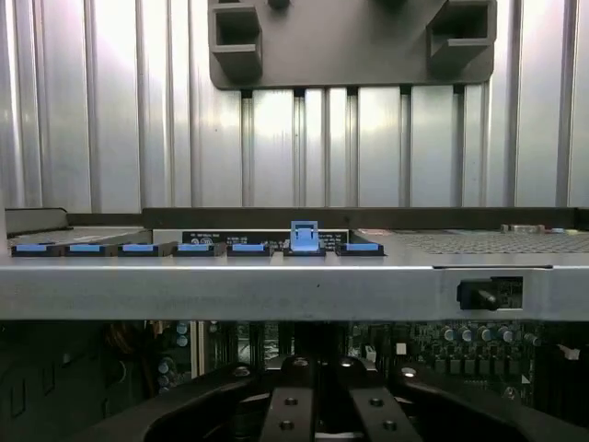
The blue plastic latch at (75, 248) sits 5.2 in from the camera.
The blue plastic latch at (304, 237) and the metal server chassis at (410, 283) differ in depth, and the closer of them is the metal server chassis.
